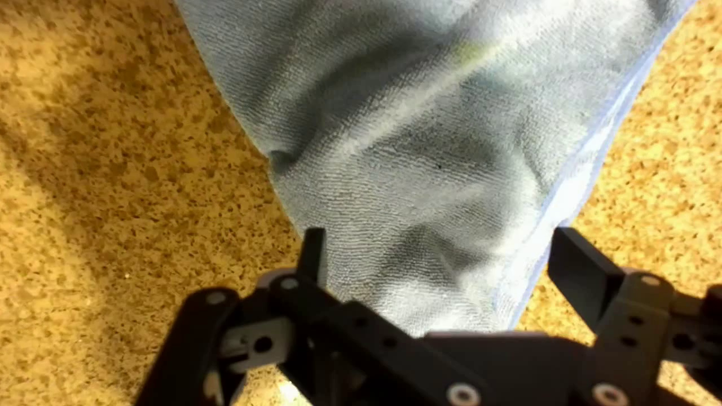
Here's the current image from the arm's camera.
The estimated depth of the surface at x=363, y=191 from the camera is 8.5 in.
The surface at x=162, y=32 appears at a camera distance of 8.4 in.
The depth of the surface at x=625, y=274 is 4.9 in.
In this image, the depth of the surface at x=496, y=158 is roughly 8.5 in.
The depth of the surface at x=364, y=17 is 8.0 in.
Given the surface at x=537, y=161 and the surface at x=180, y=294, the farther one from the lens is the surface at x=180, y=294.
